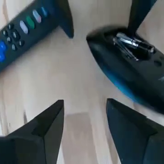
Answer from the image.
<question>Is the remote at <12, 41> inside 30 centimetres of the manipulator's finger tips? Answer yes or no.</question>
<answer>yes</answer>
